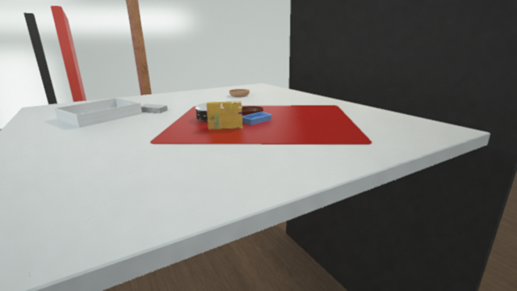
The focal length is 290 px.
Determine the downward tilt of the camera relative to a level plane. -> 20 degrees
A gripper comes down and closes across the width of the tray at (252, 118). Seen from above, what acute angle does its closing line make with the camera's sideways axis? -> 48 degrees
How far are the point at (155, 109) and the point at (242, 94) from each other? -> 0.311 m
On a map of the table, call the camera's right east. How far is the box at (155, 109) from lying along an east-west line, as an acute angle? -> 18 degrees
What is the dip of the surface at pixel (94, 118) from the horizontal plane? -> 90 degrees
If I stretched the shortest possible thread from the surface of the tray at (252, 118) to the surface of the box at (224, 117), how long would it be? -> 0.021 m
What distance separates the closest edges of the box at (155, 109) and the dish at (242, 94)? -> 0.250 m
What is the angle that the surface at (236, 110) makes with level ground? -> 90 degrees
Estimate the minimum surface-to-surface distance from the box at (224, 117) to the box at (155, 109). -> 0.221 m
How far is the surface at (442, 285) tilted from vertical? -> 0 degrees
